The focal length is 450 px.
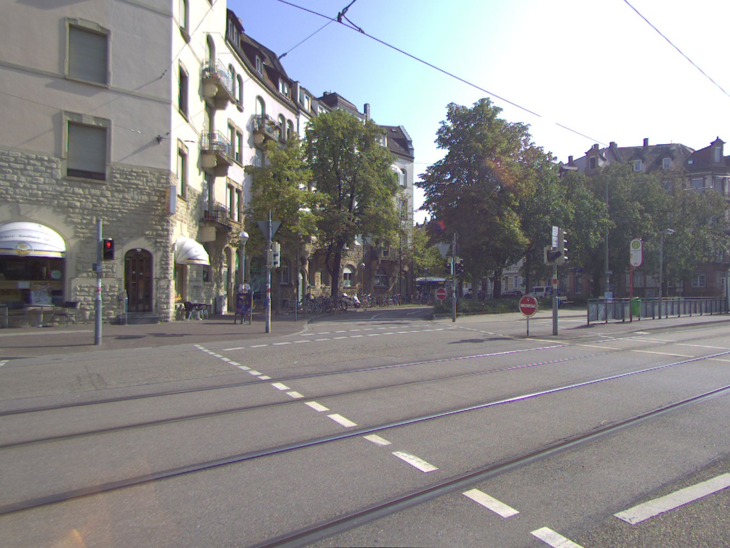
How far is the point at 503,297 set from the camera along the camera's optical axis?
1141 inches

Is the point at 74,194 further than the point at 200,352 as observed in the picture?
Yes

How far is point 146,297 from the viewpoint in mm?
18060

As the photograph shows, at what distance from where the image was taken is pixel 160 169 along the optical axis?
59.9 feet

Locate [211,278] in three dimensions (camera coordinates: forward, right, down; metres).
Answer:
(24.27, -8.22, 0.24)

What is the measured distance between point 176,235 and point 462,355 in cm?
1452

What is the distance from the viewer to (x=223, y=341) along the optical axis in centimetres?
1284

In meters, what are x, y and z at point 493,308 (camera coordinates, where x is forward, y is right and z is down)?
(26.63, 7.73, 2.00)

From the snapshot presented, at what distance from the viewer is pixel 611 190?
129 feet

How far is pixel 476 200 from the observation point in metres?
26.3

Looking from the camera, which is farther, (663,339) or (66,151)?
(66,151)

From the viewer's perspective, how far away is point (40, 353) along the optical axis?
36.5 feet

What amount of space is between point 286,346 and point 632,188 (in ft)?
128

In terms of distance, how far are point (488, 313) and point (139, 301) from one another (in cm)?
1706

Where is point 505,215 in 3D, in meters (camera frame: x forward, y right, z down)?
(26.76, 8.48, -3.36)

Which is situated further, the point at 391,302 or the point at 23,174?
the point at 391,302

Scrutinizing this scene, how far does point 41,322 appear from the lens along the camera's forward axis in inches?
619

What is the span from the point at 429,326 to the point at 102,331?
1096 cm

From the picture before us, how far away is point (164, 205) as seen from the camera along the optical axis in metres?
18.1

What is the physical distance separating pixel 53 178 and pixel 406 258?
37.4 m

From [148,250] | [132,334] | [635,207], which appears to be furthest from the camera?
[635,207]

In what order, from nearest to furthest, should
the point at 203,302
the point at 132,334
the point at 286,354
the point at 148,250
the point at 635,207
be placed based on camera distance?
the point at 286,354, the point at 132,334, the point at 148,250, the point at 203,302, the point at 635,207

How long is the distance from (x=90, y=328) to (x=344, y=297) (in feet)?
74.8
